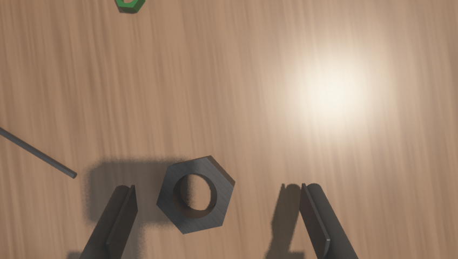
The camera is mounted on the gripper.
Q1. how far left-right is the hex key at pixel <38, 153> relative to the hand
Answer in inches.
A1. left: 3.7

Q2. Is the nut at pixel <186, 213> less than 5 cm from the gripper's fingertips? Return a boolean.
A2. true

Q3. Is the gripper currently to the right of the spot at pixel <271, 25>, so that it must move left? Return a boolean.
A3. false

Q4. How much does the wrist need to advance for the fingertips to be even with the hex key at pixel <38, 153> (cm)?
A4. 3.5

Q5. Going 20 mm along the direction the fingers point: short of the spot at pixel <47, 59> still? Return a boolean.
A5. true

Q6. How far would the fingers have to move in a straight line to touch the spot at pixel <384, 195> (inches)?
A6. 3.3

